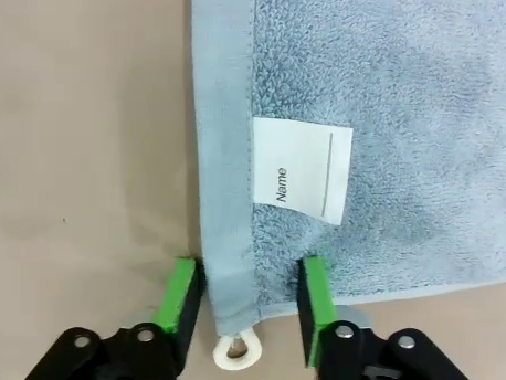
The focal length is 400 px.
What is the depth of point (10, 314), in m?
0.160
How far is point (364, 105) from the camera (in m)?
0.128
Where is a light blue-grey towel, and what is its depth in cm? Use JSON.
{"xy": [424, 29], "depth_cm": 11.8}
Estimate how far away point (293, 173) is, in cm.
13.7
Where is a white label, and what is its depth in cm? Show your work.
Pixel: (302, 158)
Endpoints: (254, 164), (348, 177)
Apparent size = sqrt((348 - 254)**2 + (177 - 164)**2) = 95 px
Actual size ~ 3.4 cm
Depth = focal length * actual size / apparent size = 400 * 3.4 / 95 = 14.3 cm
